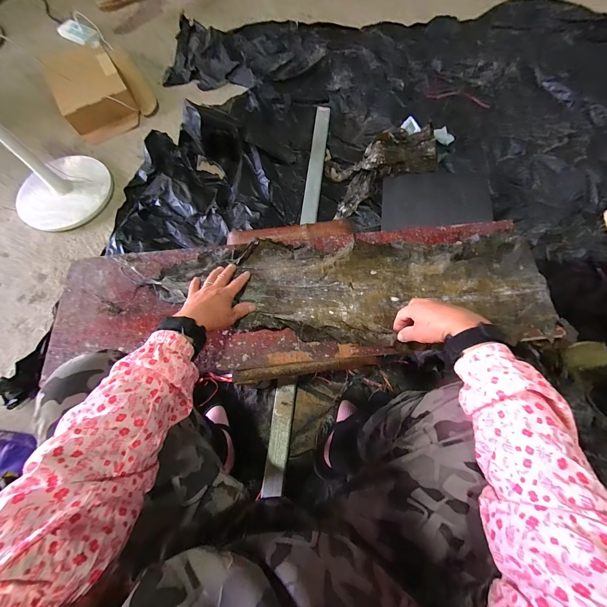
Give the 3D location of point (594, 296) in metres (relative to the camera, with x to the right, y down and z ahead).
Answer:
(0.850, -0.020, 0.837)

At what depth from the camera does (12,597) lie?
0.602ft

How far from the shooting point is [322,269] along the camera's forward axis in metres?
0.527

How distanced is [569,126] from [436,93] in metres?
0.505

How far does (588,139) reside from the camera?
104.6cm

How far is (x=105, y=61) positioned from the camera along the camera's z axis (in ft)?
3.665

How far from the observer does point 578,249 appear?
891mm

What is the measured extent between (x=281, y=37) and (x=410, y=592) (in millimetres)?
1777

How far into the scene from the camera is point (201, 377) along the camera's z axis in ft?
2.535

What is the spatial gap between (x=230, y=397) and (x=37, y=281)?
0.706m

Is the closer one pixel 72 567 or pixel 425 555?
pixel 72 567

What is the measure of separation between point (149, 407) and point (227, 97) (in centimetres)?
127.9

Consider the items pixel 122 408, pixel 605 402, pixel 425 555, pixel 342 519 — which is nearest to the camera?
pixel 122 408

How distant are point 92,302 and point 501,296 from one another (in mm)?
745

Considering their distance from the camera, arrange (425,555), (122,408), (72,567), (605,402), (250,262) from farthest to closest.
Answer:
(605,402)
(250,262)
(425,555)
(122,408)
(72,567)

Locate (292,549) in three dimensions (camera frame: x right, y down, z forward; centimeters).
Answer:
(-1.0, 21.9, 25.6)

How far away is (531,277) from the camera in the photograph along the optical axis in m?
0.530

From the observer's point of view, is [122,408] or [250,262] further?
[250,262]

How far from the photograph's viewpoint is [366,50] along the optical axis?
1.192 meters

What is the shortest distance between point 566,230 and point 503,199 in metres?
0.208

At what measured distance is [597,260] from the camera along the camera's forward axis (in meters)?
0.867

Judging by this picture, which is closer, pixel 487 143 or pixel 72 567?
pixel 72 567

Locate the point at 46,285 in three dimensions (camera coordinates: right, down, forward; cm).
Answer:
(-78.2, -5.4, 87.2)
